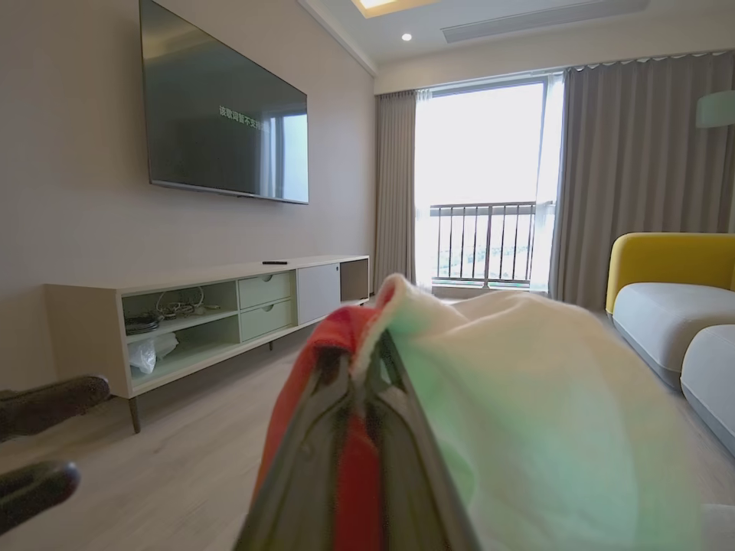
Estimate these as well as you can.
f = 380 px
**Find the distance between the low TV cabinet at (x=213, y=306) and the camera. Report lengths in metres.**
1.63

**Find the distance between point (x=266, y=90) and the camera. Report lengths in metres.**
2.12

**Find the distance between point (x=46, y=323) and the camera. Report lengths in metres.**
1.27

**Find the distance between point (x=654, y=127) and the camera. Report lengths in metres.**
2.96

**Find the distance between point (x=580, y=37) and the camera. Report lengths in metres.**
3.03

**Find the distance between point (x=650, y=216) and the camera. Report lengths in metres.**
3.02

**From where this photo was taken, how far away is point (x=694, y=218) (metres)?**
2.91

